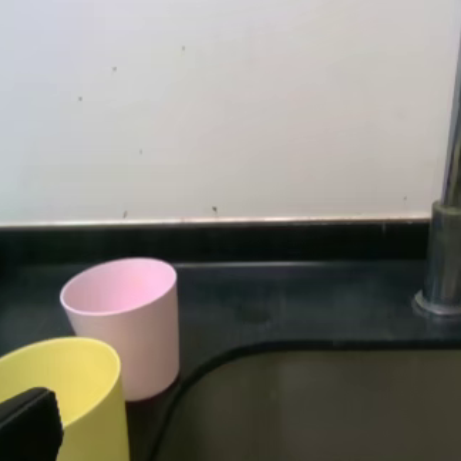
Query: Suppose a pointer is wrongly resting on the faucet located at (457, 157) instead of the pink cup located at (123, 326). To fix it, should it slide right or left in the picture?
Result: Left
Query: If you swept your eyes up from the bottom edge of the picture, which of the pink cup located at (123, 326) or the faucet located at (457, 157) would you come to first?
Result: The pink cup
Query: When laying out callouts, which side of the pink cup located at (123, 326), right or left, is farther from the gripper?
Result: Left
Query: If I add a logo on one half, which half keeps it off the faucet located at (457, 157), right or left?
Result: Left
